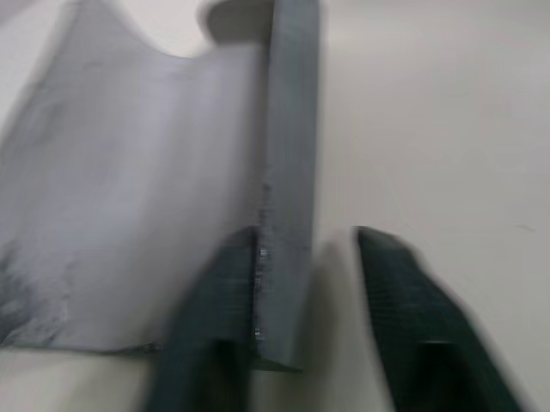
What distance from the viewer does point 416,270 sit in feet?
0.24

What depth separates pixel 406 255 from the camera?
79 millimetres

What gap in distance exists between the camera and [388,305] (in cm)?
7.2

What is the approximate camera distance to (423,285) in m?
0.07

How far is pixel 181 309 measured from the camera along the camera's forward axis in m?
0.06

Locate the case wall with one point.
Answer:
(289,172)

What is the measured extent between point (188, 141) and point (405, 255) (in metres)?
0.10

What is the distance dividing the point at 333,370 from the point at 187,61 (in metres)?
0.15

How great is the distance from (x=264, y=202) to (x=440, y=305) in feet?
0.15

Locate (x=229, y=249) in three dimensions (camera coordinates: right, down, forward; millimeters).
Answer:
(-10, 9, 75)

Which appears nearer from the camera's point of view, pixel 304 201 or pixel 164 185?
pixel 304 201

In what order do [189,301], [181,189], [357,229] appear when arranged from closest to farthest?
[189,301], [357,229], [181,189]

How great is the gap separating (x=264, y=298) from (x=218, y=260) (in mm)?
13

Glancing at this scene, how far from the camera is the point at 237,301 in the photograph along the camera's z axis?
6.5 centimetres

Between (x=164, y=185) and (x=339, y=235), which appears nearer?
(x=339, y=235)

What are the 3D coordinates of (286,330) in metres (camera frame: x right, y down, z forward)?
(0.002, 0.028, 0.078)

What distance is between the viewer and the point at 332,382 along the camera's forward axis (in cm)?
8.7

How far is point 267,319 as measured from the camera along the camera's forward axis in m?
0.07
